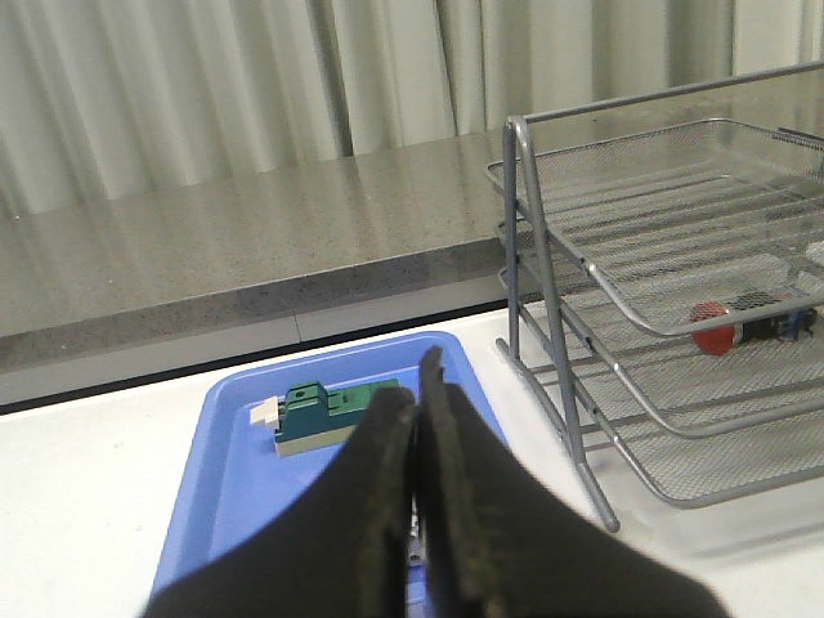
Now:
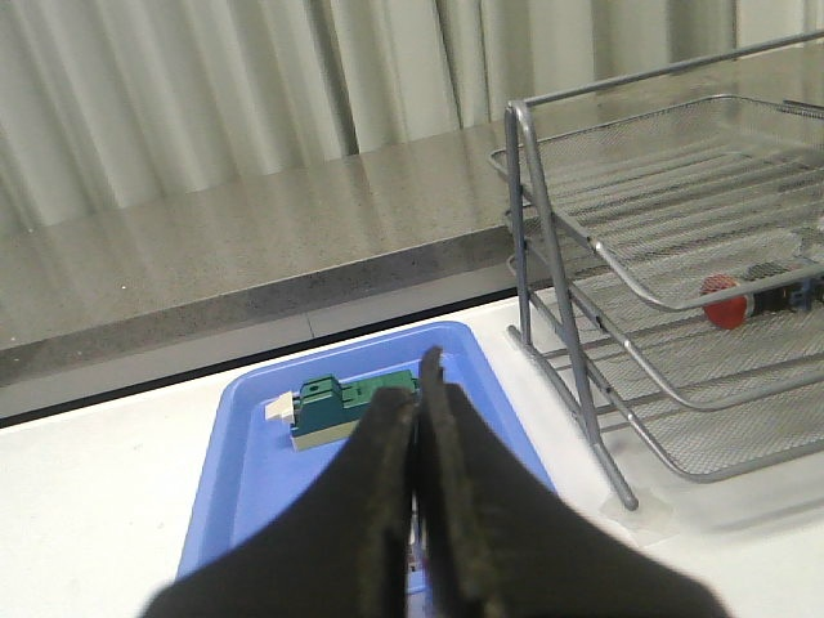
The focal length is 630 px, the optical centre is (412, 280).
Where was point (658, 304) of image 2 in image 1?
[649, 329]
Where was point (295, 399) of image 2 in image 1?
[280, 404]
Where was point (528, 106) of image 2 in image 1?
[527, 122]
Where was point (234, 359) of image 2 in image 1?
[220, 360]
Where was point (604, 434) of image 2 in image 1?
[588, 453]
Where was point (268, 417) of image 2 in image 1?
[252, 422]
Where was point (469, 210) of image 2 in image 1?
[462, 220]
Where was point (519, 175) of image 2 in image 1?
[515, 190]
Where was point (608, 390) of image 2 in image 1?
[594, 410]
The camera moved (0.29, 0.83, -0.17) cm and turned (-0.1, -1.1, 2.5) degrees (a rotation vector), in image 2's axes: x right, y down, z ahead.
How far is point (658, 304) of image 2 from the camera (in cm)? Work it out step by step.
Match in image 1: (649, 329)
Lens distortion: small
With the camera's turn undone = (649, 329) rotated by (0.1, 1.1, -2.5) degrees = (665, 318)
Shift in y = 318 − 304 = 14 px
Pixels from centre = 318 − 280 = 38 px
Depth = (focal length × move down − pixels from centre × move ahead) ÷ shift = (630 × 0.83 − 38 × (-0.17)) ÷ 14 = (522.9 − (-6.46)) ÷ 14 = 529.36 ÷ 14 = 37.8 cm
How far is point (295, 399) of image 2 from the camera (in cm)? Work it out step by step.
Match in image 1: (280, 404)
Lens distortion: small
With the camera's turn undone = (280, 404) rotated by (0.1, 1.1, -2.5) degrees = (298, 408)
Shift in y = 408 − 399 = 9 px, too small to triangulate
Depth by eye ≈ 59.0 cm
